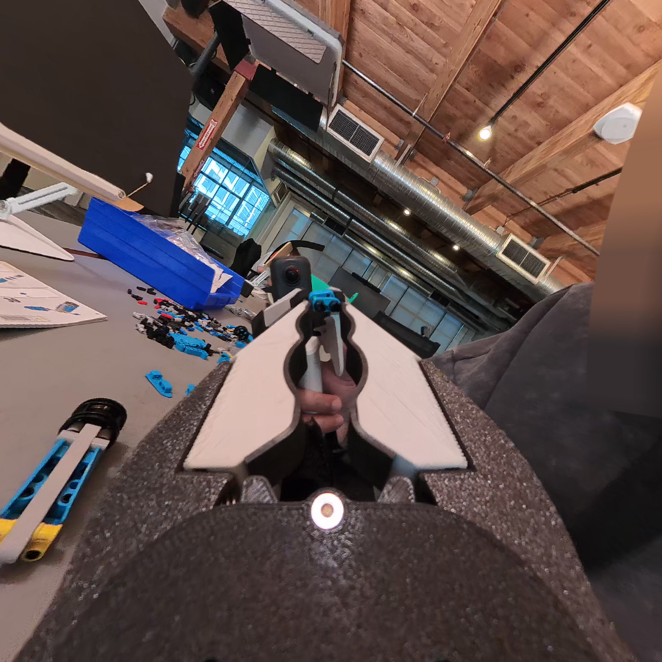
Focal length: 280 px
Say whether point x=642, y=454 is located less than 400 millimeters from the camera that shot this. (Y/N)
Y
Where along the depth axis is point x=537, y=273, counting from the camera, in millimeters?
3581 millimeters
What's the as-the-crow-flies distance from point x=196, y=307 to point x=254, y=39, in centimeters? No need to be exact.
73 centimeters
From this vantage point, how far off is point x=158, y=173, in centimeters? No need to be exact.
51 centimeters
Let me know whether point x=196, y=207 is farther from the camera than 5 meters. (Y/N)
N
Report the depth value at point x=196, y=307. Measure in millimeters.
584 millimeters
